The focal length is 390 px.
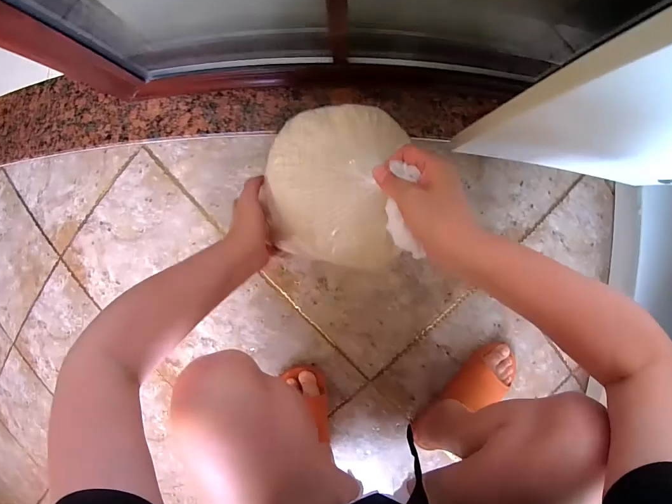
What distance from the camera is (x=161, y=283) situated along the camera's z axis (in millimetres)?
343

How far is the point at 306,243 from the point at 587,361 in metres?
0.307

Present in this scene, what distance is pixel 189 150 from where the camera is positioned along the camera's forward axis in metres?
0.640

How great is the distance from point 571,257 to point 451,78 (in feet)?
1.303

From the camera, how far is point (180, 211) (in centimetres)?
65.2

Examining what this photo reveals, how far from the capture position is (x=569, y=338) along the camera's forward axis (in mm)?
282

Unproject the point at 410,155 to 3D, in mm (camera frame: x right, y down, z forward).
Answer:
(69, -89, 349)

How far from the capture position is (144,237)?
66.0 centimetres

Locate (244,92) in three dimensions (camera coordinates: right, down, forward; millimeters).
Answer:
(-155, -273, 617)

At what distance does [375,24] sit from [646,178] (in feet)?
1.502

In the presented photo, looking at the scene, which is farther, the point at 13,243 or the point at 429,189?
the point at 13,243

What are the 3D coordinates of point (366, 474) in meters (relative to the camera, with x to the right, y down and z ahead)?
(0.061, 0.451, 0.701)

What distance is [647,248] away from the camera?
1.642 feet

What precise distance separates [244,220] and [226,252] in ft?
0.165

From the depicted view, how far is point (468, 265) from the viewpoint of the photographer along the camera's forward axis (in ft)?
0.986

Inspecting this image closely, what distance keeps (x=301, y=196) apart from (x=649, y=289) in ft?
1.944

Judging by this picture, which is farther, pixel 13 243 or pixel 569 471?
pixel 13 243

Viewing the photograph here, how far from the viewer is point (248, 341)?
2.201ft

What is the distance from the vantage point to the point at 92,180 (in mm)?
648

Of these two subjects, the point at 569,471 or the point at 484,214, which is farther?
the point at 484,214

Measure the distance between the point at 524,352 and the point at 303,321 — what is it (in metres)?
0.421
